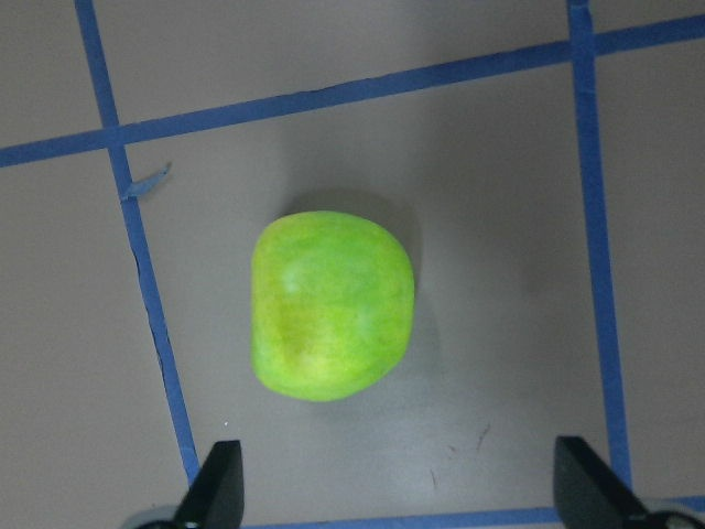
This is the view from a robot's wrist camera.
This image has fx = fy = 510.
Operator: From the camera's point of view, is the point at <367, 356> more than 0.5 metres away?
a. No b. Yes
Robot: a
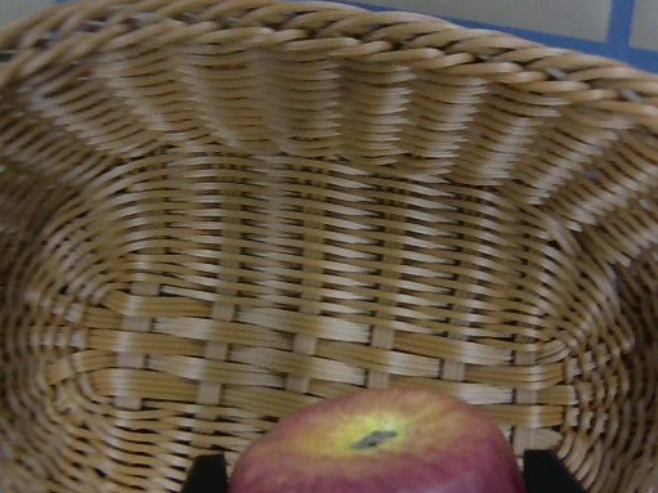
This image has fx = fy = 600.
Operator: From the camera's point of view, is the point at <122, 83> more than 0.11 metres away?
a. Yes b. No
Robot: a
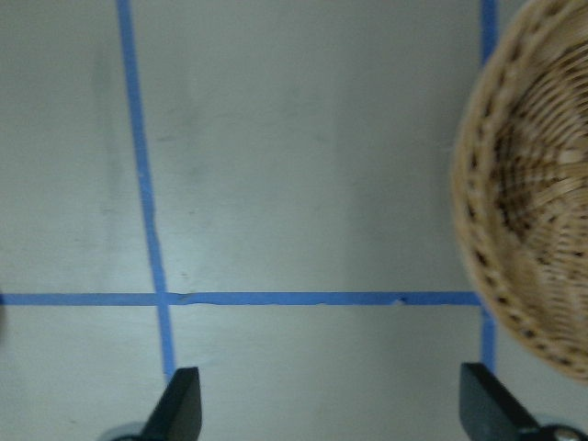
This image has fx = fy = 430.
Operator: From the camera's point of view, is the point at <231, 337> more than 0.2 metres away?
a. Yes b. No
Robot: a
